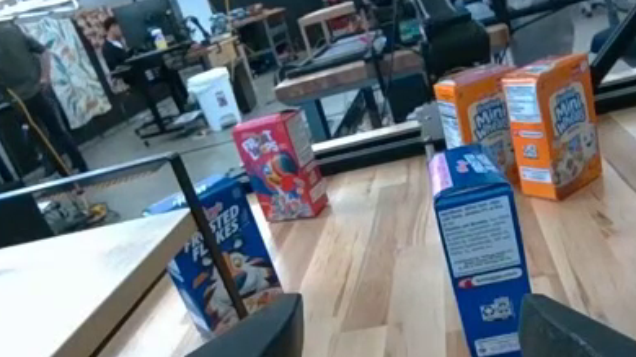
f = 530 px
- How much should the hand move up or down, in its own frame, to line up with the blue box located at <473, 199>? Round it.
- The up/down move of the end effector in its own frame that lines it up with the blue box located at <473, 199> is 1 in down.
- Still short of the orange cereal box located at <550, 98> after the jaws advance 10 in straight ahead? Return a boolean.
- true
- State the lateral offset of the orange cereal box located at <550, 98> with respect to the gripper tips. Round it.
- Measured sideways from the fingers, the position of the orange cereal box located at <550, 98> is 6 in right.
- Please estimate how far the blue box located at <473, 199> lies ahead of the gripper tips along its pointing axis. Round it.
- The blue box located at <473, 199> lies ahead of the gripper tips, along the gripper axis, by 7 in.
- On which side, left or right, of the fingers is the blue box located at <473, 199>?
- Measured against the claw, the blue box located at <473, 199> lies right.
